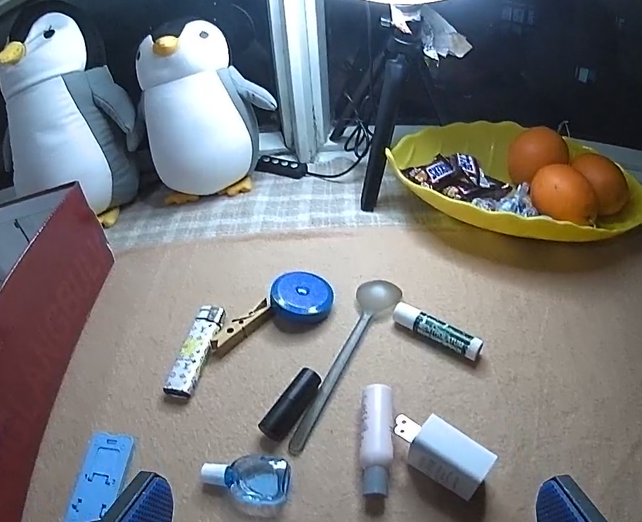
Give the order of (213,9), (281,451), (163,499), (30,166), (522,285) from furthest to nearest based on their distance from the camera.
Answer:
(213,9) > (30,166) > (522,285) > (281,451) > (163,499)

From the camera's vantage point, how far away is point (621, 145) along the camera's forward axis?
537 millimetres

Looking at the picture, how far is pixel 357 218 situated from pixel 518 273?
16.6 cm

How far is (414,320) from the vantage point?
31.2 centimetres

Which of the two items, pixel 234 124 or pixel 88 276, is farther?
pixel 234 124

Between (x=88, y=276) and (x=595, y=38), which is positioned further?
(x=595, y=38)

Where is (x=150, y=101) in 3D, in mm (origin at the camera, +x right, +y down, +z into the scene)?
(-186, -182, 431)

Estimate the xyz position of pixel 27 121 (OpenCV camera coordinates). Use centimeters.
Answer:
(-33.7, -18.1, 40.2)

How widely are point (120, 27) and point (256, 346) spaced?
1.510 feet

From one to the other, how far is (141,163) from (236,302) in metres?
0.270

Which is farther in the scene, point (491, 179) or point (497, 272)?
point (491, 179)

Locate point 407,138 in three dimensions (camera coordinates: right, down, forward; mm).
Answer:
(92, -139, 462)

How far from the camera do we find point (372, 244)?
0.403m

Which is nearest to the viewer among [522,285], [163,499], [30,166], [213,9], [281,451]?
[163,499]

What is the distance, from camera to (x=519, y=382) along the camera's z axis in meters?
0.276

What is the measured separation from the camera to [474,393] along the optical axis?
273mm

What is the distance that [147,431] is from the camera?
0.271 meters

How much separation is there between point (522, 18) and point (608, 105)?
186 mm

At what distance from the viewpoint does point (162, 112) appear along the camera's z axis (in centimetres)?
43.0

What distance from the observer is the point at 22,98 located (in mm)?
390

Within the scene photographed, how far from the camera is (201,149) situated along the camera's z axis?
1.467 feet

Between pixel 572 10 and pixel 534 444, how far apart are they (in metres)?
0.523

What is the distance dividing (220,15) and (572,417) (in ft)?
1.819
